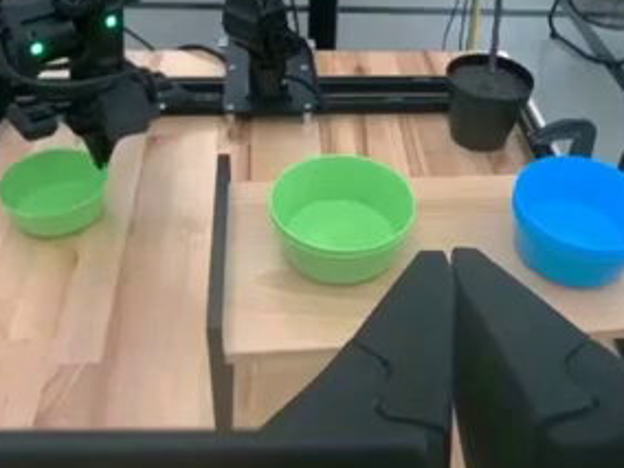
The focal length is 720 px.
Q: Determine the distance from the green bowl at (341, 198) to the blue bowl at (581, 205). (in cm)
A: Best guess: 21.2 centimeters.
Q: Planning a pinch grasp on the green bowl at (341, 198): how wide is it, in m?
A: 0.114 meters
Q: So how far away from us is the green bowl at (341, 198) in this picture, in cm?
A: Approximately 63.2 centimeters.
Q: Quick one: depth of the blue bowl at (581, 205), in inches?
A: Approximately 24.9 inches.
